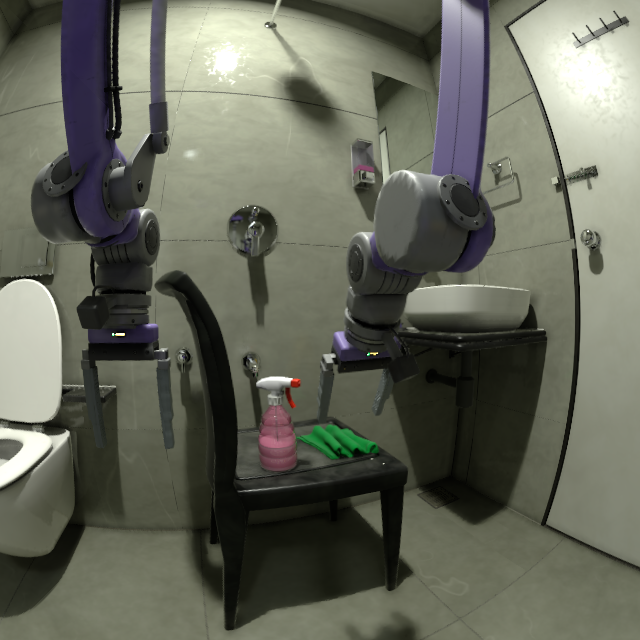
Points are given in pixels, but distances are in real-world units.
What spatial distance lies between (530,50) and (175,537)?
226.0 cm

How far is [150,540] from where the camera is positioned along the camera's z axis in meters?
0.773

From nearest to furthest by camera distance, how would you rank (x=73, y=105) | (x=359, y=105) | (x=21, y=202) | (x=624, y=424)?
(x=73, y=105) → (x=624, y=424) → (x=21, y=202) → (x=359, y=105)

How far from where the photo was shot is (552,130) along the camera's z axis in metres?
0.723

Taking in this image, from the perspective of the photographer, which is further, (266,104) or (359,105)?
(359,105)

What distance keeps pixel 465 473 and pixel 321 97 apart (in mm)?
1737

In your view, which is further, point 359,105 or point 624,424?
point 359,105

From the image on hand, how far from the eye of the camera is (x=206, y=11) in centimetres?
84.2

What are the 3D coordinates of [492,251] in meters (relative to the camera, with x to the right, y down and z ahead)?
(0.687, -0.273, 1.084)

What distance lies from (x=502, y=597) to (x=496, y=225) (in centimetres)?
127.8

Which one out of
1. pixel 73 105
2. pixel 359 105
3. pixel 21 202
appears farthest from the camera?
pixel 359 105

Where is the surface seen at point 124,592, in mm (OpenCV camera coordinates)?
(-552, 770, 505)

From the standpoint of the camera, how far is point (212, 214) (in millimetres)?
915

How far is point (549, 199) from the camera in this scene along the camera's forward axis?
802 mm

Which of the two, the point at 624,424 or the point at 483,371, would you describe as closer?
the point at 624,424

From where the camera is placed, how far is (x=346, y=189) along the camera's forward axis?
3.513 feet

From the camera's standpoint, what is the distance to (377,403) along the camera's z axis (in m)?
0.460

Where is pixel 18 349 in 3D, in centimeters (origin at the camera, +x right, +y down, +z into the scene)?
(-94.3, 9.2, 64.0)

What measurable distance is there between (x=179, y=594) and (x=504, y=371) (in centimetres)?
132.9

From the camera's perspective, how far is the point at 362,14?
1.105 metres

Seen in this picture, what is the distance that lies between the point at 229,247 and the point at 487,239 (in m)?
0.850

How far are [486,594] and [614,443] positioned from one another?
57.5 cm

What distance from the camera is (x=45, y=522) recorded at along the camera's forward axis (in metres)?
0.458
